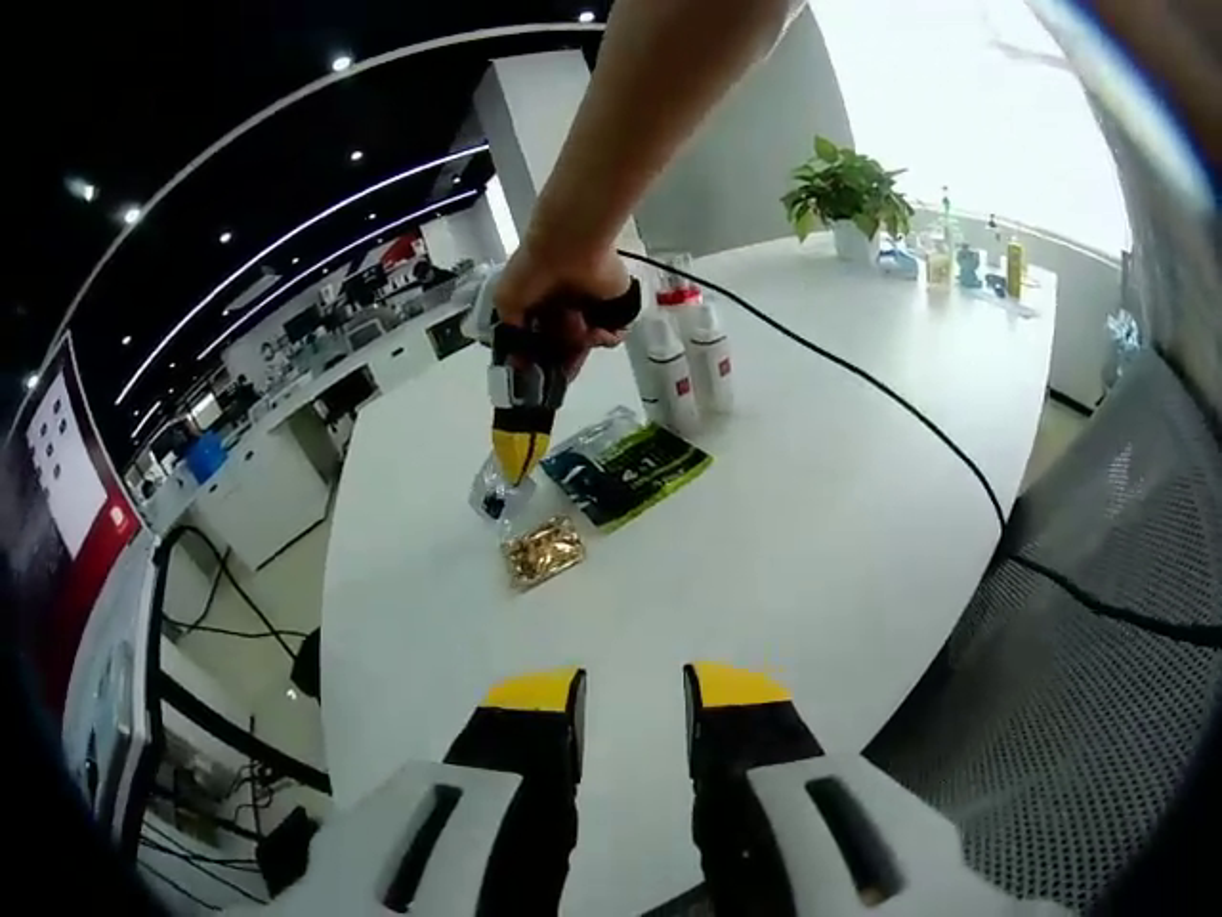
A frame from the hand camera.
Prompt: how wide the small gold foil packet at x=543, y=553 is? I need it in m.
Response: around 0.062 metres

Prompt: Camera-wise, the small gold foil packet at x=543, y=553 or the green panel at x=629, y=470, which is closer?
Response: the small gold foil packet

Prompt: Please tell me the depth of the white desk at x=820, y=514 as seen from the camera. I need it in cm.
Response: around 27.0 centimetres

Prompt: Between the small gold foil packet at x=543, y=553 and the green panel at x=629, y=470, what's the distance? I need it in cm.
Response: around 10.8 centimetres

